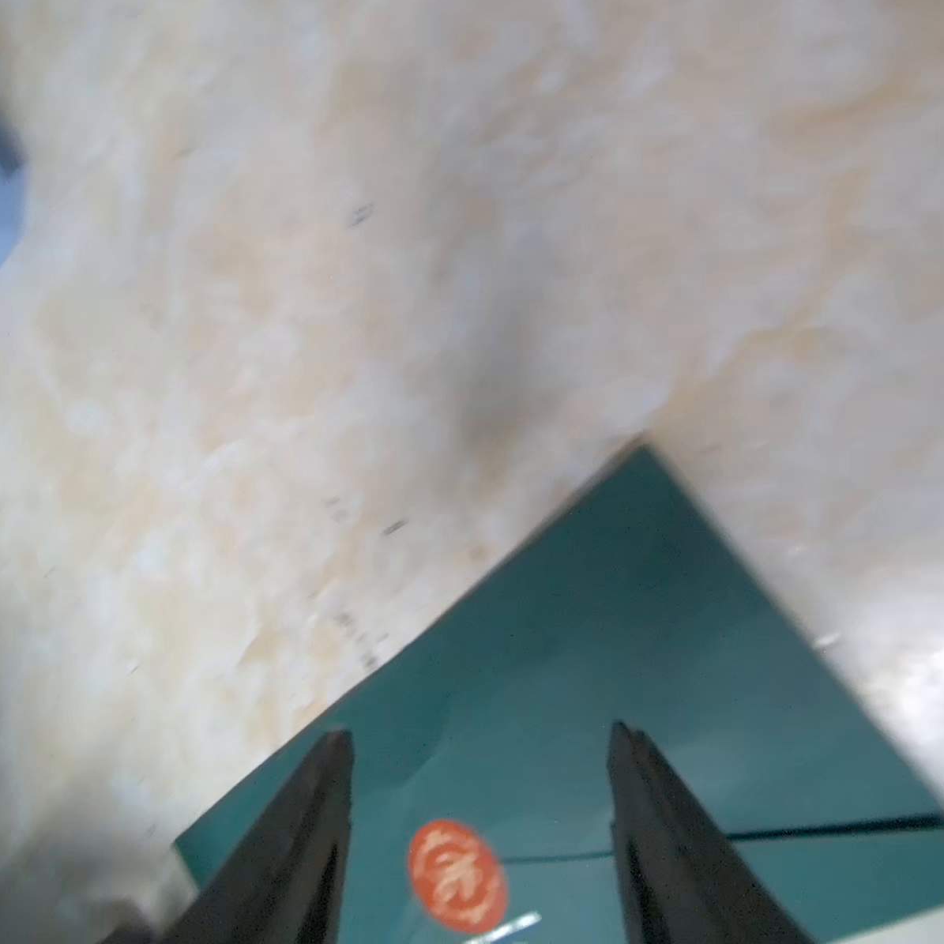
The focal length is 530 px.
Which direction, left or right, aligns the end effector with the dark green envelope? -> right
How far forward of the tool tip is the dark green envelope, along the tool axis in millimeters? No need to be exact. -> 41
